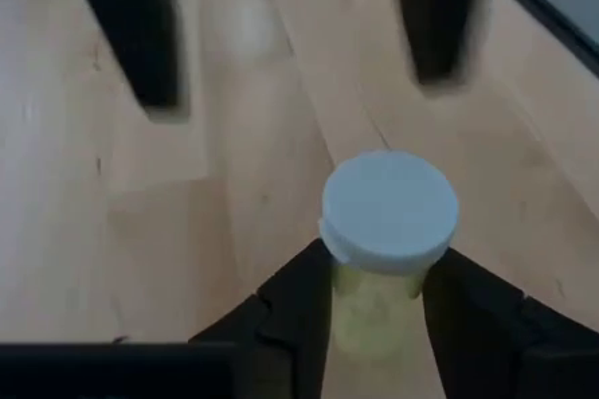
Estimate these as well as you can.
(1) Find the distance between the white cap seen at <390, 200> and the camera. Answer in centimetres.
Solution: approximately 8.8 centimetres
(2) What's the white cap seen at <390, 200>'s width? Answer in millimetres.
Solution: approximately 27 millimetres
